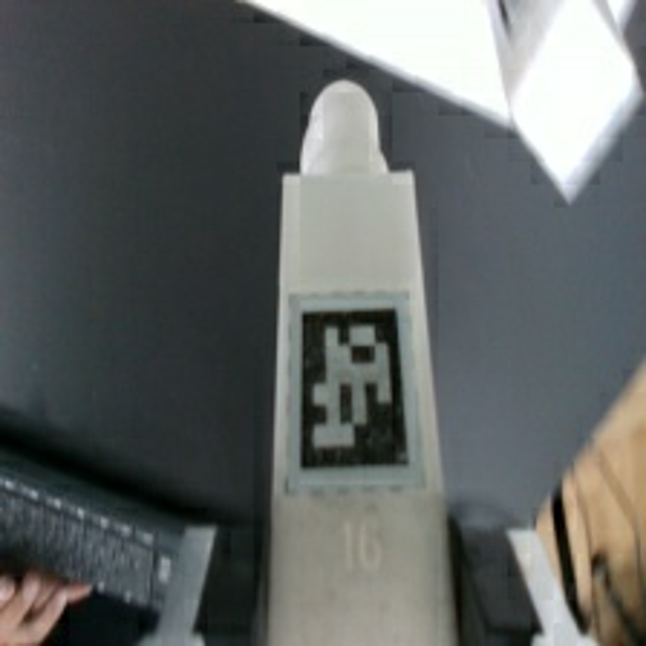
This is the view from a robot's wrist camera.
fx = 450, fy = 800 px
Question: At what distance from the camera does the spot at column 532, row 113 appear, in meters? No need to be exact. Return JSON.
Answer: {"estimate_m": 0.16}

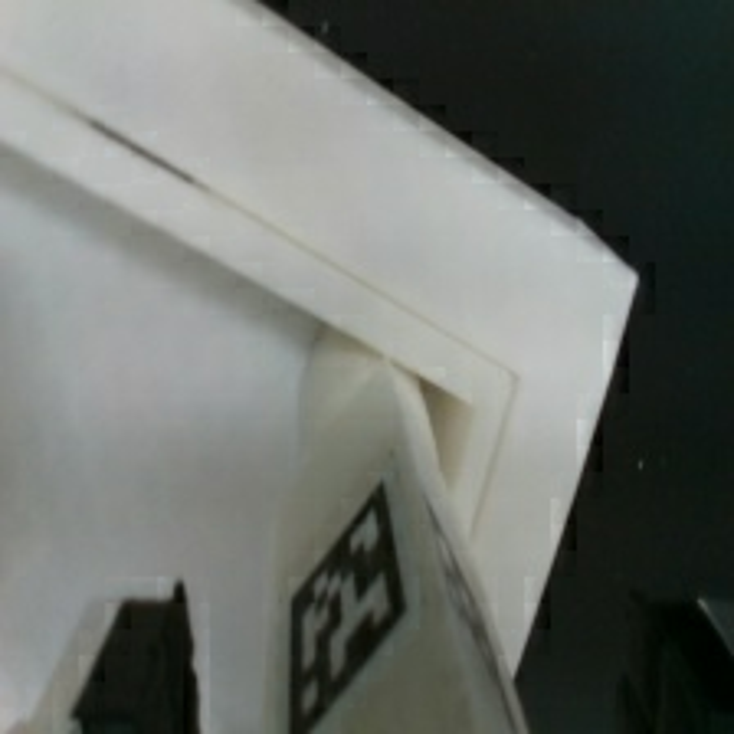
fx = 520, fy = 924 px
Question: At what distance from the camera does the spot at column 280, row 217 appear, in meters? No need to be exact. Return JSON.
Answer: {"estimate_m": 0.10}

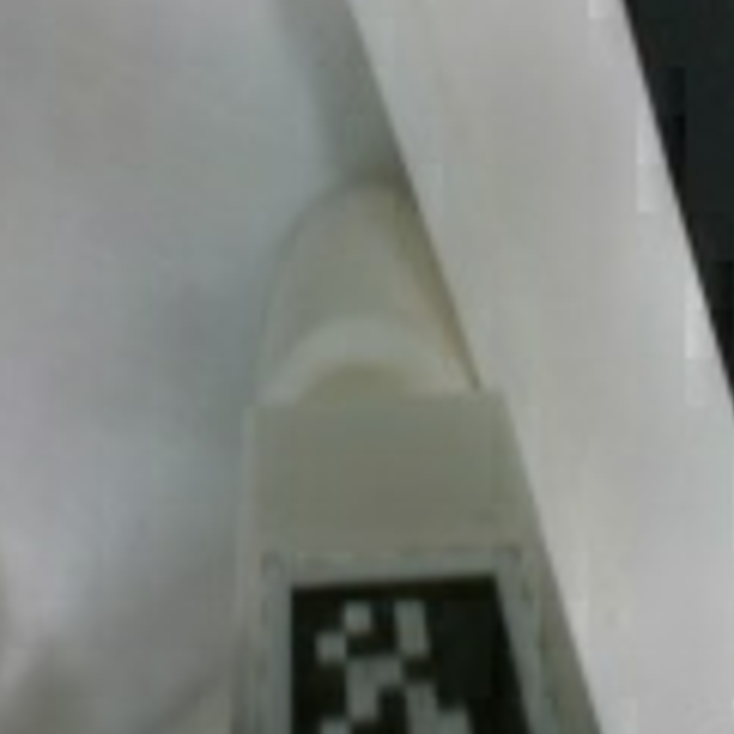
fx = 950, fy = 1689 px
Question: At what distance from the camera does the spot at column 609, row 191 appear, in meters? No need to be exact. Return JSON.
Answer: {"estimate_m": 0.12}

